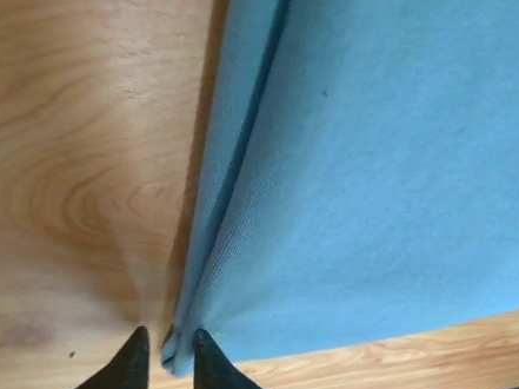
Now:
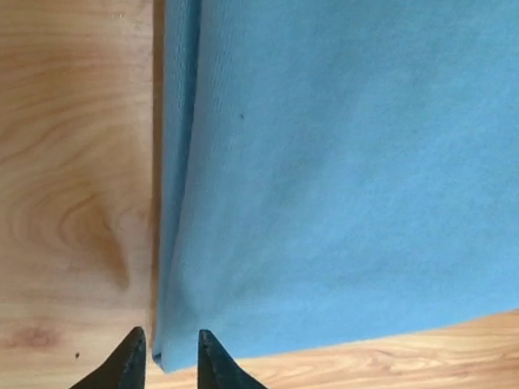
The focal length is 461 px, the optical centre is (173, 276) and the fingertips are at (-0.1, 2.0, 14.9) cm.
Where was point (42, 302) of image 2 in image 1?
[37, 295]
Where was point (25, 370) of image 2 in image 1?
[13, 373]
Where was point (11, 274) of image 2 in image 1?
[4, 261]
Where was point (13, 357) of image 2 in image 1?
[1, 358]
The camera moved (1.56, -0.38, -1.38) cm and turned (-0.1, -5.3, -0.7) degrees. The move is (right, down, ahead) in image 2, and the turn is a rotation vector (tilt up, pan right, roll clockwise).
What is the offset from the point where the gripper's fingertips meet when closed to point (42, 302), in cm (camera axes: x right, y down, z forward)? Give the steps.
Match in image 1: (37, 295)
Lens distortion: small
With the camera's turn undone = (37, 295) rotated by (0.1, 5.3, 0.7) degrees = (82, 292)
Disparity in x = 82 − 42 = 40 px
Pixels from centre = 82 − 173 = -91 px
Depth = (focal length × move right − pixels from centre × move ahead) ÷ disparity = (461 × 1.56 − (-91) × (-1.38)) ÷ 40 = (719.16 − 125.58) ÷ 40 = 593.58 ÷ 40 = 14.8 cm
Right of the camera = (x − centre x) × depth ÷ focal length = (42 − 173) × 14.8 ÷ 461 = -4.2 cm
Down from the camera = (y − centre y) × depth ÷ focal length = (302 − 276) × 14.8 ÷ 461 = 0.8 cm
Offset = (right, down, depth) − fingertips = (-4.2, 0.8, 14.8) − (-0.1, 2.0, 14.9) = (-4.1, -1.2, -0.1) cm
Would the fingertips close on that exact spot? maybe
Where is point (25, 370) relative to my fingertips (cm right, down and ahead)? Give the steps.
Match in image 1: (13, 373)
Lens distortion: small
With the camera's turn undone = (13, 373) rotated by (0.1, 5.3, 0.7) degrees = (58, 368)
Disparity in x = 58 − 25 = 33 px
Pixels from centre = 58 − 173 = -115 px
Depth = (focal length × move right − pixels from centre × move ahead) ÷ disparity = (461 × 1.56 − (-115) × (-1.38)) ÷ 33 = (719.16 − 158.7) ÷ 33 = 560.46 ÷ 33 = 17.0 cm
Right of the camera = (x − centre x) × depth ÷ focal length = (25 − 173) × 17.0 ÷ 461 = -5.5 cm
Down from the camera = (y − centre y) × depth ÷ focal length = (370 − 276) × 17.0 ÷ 461 = 3.5 cm
Offset = (right, down, depth) − fingertips = (-5.5, 3.5, 17.0) − (-0.1, 2.0, 14.9) = (-5.4, 1.5, 2.1) cm
Would the fingertips close on that exact spot? no
